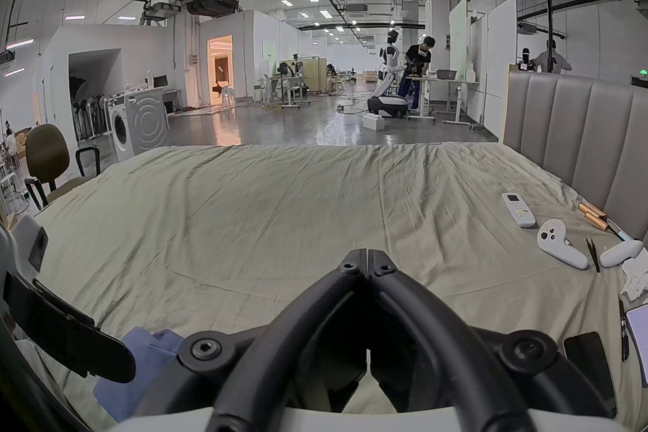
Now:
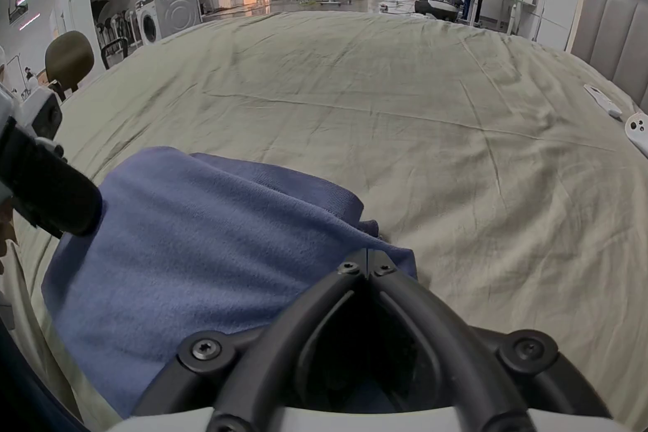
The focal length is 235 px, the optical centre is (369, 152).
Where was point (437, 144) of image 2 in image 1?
hidden
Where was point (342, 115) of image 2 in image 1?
[255, 303]
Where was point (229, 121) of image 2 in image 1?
[186, 302]
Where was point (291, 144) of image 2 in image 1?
[224, 327]
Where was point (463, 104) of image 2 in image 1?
hidden
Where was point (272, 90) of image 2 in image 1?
[212, 274]
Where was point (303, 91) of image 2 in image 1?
[232, 277]
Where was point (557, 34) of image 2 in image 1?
[502, 107]
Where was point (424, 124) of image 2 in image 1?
hidden
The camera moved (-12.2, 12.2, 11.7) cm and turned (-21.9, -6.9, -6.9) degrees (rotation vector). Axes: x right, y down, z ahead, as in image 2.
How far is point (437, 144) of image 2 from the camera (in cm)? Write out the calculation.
Same point in image 1: hidden, so can't triangulate
Depth by eye ≈ 21.5 cm
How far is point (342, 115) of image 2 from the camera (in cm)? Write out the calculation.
Same point in image 1: (255, 303)
Lens distortion: too large to triangulate
Depth by eye ≈ 24.0 cm
